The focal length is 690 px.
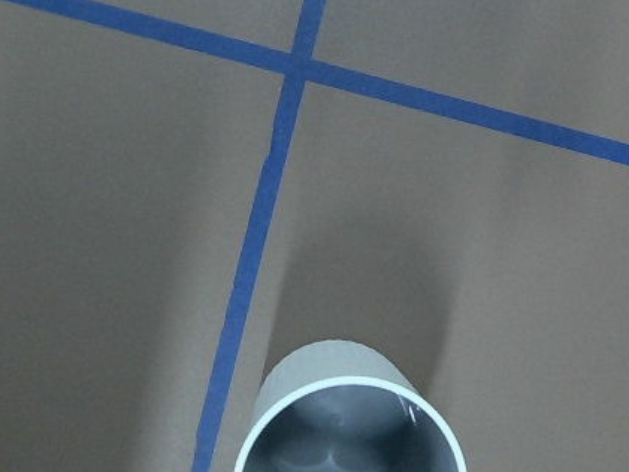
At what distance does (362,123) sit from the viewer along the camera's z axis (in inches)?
12.93

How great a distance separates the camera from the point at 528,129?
331 millimetres

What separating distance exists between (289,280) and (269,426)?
0.070m

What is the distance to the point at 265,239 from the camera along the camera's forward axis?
32.8 cm

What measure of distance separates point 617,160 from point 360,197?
0.417 ft

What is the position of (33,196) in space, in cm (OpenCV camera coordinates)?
(-12.9, -1.8, 32.4)

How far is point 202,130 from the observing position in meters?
0.326

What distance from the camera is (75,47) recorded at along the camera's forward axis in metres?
0.323

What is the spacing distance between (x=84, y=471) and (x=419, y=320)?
0.571 feet

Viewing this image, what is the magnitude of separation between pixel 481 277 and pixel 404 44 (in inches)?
4.62

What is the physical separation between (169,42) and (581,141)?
0.660ft

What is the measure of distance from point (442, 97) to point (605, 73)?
8.1 centimetres

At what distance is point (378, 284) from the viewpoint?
0.331 m

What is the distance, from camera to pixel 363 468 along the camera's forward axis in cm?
32.7

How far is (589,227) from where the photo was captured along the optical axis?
0.333 meters

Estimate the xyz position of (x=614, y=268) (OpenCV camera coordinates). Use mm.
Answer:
(148, 16, 334)

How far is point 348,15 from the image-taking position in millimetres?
327

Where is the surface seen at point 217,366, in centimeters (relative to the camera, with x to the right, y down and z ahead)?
(-4.6, 6.2, 32.9)
